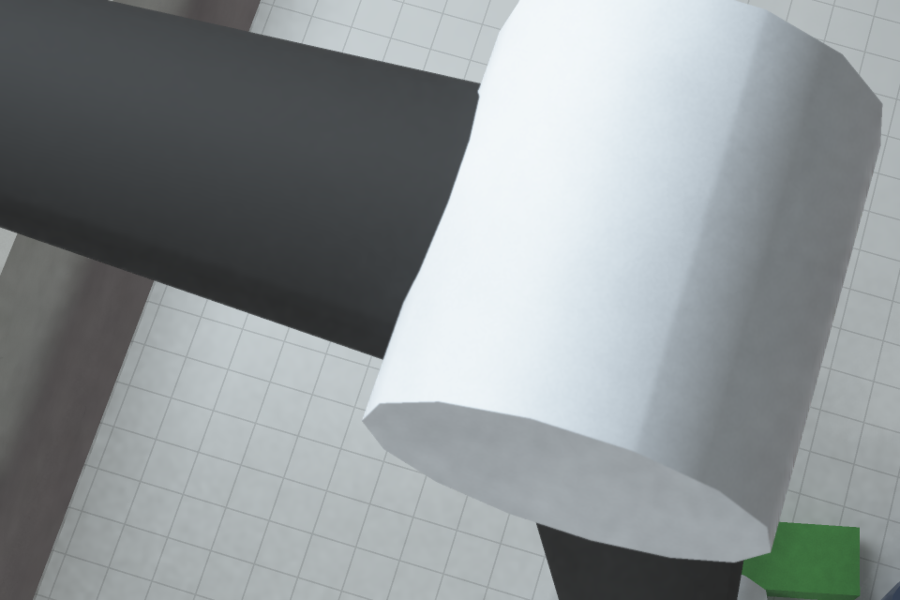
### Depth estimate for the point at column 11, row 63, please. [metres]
0.479 m

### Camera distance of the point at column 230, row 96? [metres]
0.437 m

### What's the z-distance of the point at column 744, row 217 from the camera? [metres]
0.365 m

